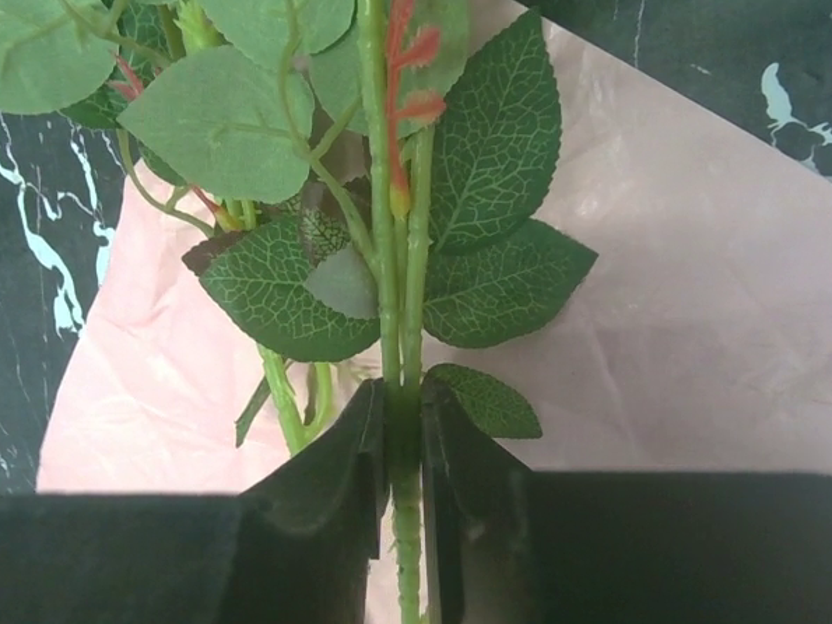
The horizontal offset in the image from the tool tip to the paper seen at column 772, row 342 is 3 in right.
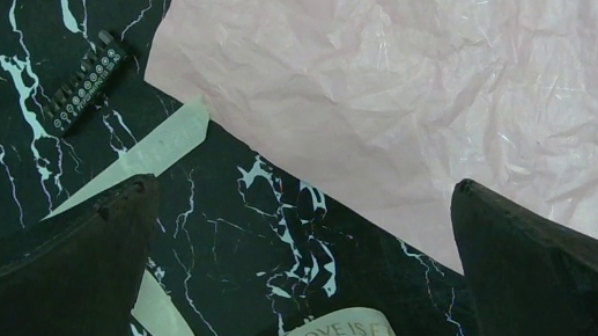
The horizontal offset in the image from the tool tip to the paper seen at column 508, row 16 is 4 in right.
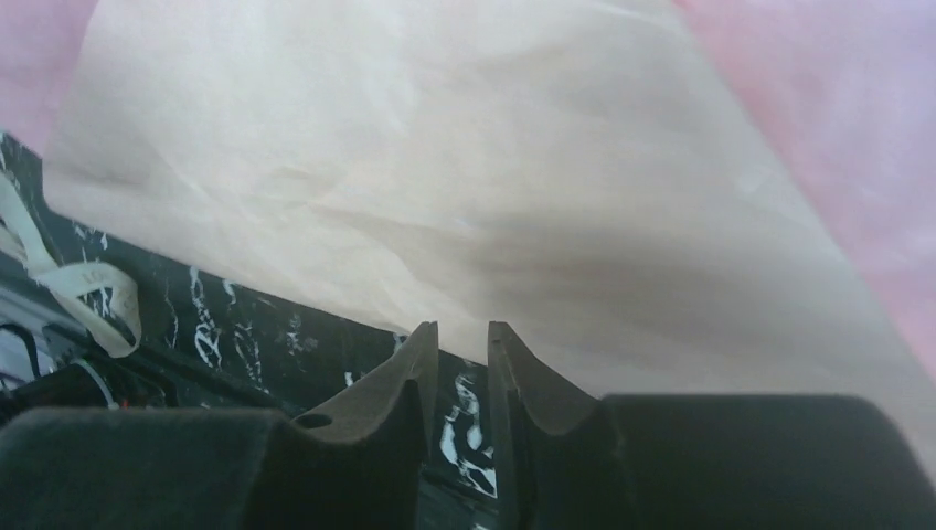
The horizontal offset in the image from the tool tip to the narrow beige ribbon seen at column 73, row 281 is 12 in left.
